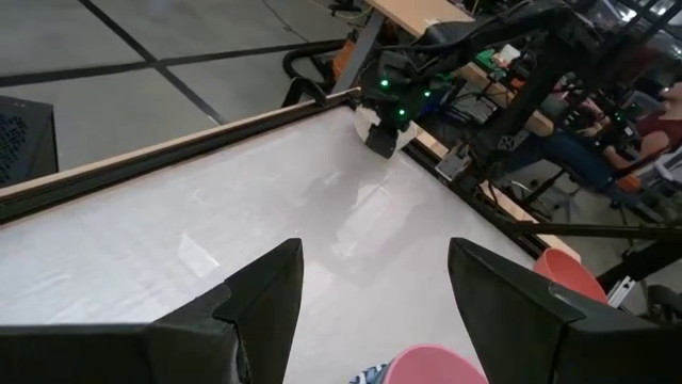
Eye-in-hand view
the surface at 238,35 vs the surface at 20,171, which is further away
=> surface at 238,35
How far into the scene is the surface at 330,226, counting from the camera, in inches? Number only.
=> 22.6
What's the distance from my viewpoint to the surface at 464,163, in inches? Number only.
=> 33.3
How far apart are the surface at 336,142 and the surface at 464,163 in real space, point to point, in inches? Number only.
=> 12.8
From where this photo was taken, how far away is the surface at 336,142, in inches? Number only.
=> 30.0
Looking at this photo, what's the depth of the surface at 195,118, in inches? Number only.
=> 69.8
